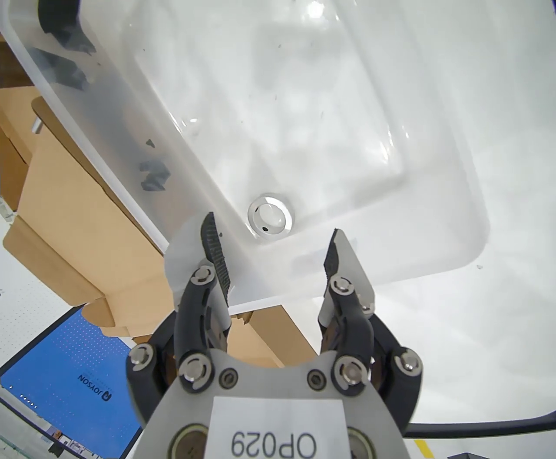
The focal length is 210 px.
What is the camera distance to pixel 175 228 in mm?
178

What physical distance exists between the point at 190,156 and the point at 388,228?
21.2cm

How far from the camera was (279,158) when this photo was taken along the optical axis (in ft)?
0.647

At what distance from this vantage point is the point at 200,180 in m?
0.220

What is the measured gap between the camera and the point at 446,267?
0.195 m

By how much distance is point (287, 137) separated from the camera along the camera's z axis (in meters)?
0.186

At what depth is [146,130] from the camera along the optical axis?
0.607ft

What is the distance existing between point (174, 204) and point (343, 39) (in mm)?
184

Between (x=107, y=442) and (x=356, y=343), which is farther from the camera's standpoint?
(x=107, y=442)

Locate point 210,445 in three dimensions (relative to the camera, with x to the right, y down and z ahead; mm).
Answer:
(-14, 49, 45)

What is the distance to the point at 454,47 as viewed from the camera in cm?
12.3

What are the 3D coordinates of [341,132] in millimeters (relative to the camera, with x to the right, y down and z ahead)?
(59, -85, 171)

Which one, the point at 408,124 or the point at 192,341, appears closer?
the point at 192,341

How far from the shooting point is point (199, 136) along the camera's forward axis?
0.211 metres

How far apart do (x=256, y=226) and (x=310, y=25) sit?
6.87 inches

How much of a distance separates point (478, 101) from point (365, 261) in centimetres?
15.6

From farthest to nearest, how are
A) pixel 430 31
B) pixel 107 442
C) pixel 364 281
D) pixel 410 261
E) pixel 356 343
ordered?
pixel 107 442 > pixel 410 261 > pixel 430 31 > pixel 364 281 > pixel 356 343

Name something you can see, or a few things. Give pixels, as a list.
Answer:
- small white ring (269, 216)
- clear plastic tray (348, 108)
